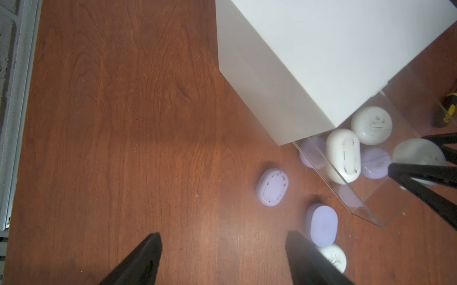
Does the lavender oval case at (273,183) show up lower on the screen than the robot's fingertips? No.
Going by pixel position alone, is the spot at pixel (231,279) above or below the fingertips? Below.
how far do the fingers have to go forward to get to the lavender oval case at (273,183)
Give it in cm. 13.4 centimeters.
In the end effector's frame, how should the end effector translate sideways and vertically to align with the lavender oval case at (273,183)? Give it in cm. 7.5 centimeters right / 7.4 centimeters down.
